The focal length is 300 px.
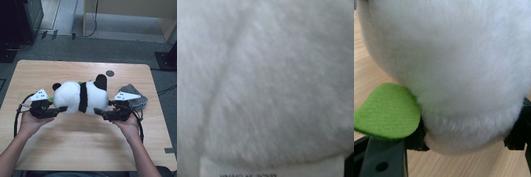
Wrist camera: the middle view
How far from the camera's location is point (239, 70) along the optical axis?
3.09 inches

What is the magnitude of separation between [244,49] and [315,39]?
0.02m

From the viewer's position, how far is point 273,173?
0.247 ft

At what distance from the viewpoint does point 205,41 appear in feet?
0.26

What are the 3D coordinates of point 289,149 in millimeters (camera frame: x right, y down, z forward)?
(5, 14, 71)

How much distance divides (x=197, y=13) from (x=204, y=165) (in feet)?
0.13

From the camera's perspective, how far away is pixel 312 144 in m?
0.07

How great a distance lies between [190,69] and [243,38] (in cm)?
1.9

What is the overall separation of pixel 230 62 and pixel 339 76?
1.07 inches

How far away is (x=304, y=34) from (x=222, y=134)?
0.03m

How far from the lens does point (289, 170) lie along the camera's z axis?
0.248 feet

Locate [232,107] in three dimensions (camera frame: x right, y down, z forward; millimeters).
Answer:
(-9, 5, 81)

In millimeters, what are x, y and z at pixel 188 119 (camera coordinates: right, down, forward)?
(-19, 8, 73)

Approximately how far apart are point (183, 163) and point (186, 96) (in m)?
0.02

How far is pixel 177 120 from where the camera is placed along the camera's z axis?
0.247 ft

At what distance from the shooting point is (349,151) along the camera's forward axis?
7.9cm

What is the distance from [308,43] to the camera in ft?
0.25

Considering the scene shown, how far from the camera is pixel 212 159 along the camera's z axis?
0.07m
